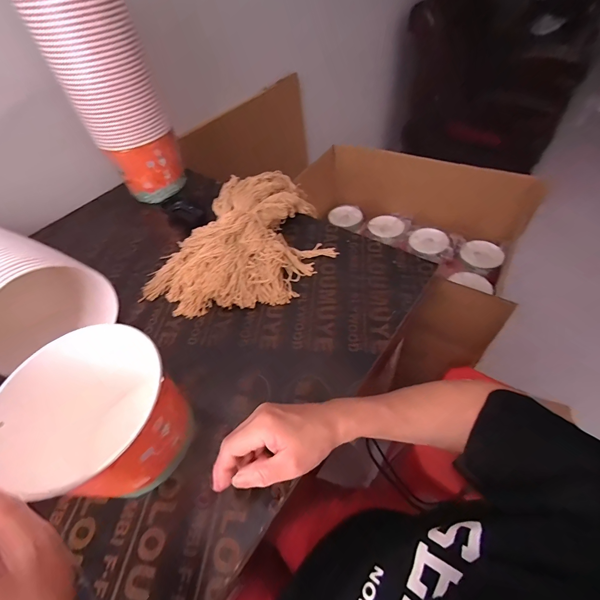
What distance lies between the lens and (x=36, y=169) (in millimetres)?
674

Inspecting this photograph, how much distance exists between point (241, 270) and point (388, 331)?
0.257 metres

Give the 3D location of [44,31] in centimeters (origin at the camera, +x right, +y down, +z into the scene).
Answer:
(-42.9, -45.0, 52.3)

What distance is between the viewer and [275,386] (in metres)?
0.421

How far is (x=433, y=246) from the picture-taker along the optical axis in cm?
108.2

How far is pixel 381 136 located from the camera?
8.134ft

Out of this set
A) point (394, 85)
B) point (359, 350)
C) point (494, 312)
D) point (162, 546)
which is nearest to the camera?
point (162, 546)

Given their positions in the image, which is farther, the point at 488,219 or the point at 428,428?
the point at 488,219

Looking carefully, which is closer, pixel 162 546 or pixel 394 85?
pixel 162 546

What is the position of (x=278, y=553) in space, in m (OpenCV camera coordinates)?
(-0.037, 0.430, 0.528)

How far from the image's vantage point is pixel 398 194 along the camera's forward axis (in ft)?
4.125

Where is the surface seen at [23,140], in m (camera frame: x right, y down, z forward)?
(-0.569, -0.328, 0.641)

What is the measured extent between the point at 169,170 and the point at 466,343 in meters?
0.828

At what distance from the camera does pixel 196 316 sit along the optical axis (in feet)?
1.682

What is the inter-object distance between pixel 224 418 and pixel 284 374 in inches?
3.76

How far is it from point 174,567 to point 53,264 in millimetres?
393

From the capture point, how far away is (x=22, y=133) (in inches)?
24.99

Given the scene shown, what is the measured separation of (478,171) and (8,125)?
112.7cm

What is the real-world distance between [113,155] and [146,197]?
0.103m

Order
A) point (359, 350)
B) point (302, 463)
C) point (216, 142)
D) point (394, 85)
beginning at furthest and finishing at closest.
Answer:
point (394, 85)
point (216, 142)
point (359, 350)
point (302, 463)

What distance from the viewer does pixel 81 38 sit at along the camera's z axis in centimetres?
53.9

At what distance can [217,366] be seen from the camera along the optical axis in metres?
0.458

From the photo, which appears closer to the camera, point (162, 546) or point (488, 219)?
point (162, 546)
